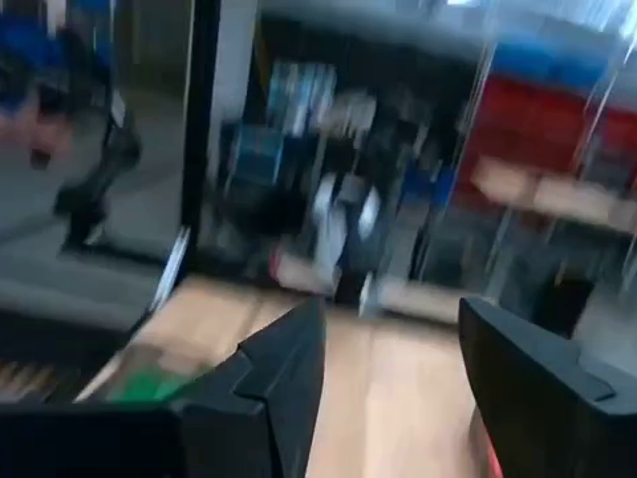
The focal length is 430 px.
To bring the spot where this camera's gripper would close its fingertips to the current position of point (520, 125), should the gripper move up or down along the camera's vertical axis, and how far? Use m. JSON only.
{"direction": "up", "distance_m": 0.812}

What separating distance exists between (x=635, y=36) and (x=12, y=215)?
144.20 inches

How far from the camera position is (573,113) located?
2764mm

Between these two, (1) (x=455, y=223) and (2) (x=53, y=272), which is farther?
(1) (x=455, y=223)

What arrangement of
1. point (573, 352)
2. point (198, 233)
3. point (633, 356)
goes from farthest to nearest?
1. point (633, 356)
2. point (198, 233)
3. point (573, 352)

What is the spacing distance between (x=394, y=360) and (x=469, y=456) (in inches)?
7.90

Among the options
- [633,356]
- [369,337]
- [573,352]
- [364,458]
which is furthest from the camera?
[633,356]

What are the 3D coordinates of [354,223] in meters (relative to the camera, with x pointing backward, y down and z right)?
(-0.897, -0.032, 0.078)

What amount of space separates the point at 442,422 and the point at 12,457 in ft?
2.30

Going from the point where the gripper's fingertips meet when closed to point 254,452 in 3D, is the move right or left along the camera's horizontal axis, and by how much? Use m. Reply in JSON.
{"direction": "left", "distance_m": 0.027}

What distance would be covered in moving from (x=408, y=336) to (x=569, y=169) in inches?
106.87

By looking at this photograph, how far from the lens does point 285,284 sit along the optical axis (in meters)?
0.91

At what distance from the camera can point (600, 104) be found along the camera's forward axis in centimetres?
269.9

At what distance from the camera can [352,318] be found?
847mm

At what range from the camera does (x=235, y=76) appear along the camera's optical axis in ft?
9.04

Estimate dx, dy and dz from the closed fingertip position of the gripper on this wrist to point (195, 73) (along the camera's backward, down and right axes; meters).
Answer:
(-0.695, -0.321, -0.241)

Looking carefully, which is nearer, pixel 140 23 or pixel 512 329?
pixel 512 329

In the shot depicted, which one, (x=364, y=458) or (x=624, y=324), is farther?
(x=624, y=324)

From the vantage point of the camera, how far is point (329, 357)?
73.9cm

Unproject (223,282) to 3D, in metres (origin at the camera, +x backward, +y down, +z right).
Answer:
(-0.885, 0.087, -0.189)

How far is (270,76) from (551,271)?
7.271ft

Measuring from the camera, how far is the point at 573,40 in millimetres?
2612

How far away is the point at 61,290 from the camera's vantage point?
5.755ft

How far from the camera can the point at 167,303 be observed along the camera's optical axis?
2.629 ft

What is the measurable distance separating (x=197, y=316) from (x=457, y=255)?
7.201 ft

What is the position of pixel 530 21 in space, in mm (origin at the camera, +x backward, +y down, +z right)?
(-2636, -1394, 1358)

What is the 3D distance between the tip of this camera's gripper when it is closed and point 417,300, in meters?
0.86
